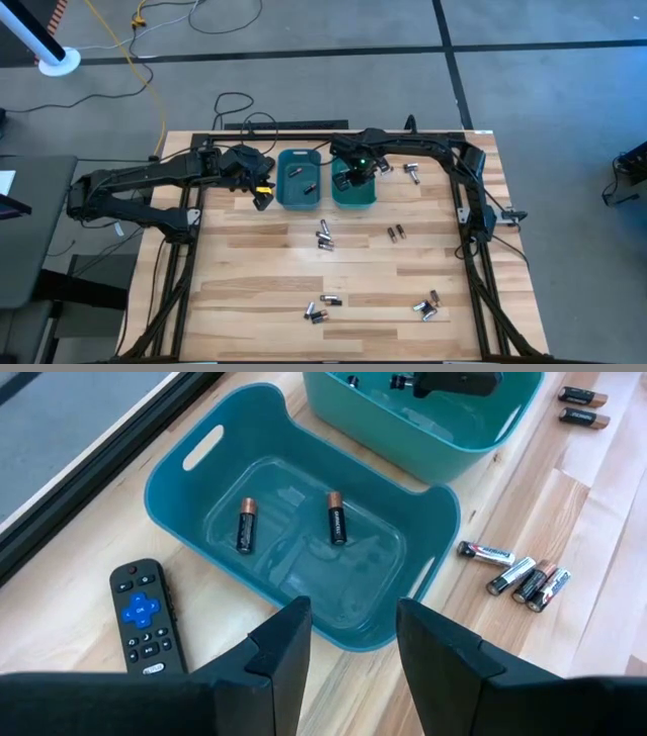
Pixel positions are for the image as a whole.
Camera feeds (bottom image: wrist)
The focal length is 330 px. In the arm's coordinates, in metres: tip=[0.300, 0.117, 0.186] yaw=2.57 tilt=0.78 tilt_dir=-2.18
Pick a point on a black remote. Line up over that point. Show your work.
Black remote: at (142, 614)
Going straight down, the gripper lands at: (331, 670)
Error right in the image ~ -0.149 m
Error up in the image ~ 0.036 m
Image right, in the arm's axes = (cos(yaw), sin(yaw)) = (cos(2.57), sin(2.57)) = (-0.841, 0.541)
Image up, in the arm's axes = (-sin(yaw), cos(yaw)) = (-0.541, -0.841)
Move = error right * image right + error up * image up = -0.149 * (-0.841, 0.541) + 0.036 * (-0.541, -0.841) = (0.106, -0.111) m
Target = tip + move = (0.300, 0.117) + (0.106, -0.111) = (0.406, 0.006) m
Distance to move = sqrt(0.106**2 + (-0.111)**2) = 0.153 m
Lined up already (within 0.02 m)? 0.153 >= 0.02, so no
